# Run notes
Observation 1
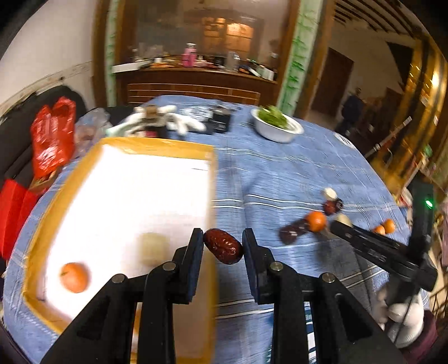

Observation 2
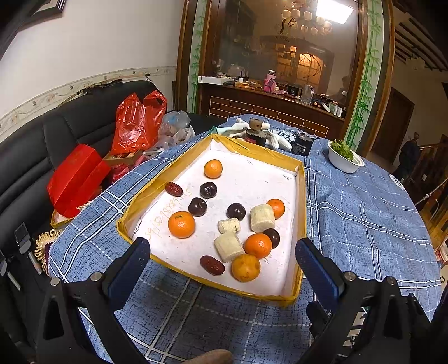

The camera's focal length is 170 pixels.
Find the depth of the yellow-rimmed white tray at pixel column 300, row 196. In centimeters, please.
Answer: 29.5 cm
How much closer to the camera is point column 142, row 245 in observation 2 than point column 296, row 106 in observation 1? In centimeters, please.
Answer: 113.2 cm
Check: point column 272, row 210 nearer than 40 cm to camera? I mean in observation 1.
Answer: yes
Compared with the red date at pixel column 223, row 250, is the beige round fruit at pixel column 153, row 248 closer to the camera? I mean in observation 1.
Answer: no
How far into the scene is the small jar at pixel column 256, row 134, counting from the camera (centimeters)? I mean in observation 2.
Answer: 42.2 cm
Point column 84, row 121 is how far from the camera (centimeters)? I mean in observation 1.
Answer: 71.9 cm
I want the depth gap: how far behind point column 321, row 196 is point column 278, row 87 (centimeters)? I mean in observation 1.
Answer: 69.8 cm
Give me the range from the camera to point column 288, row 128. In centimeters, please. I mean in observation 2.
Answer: 66.2 cm
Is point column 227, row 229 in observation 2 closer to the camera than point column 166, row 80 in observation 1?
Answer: yes
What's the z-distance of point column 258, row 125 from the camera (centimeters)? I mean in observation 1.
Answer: 43.3 cm
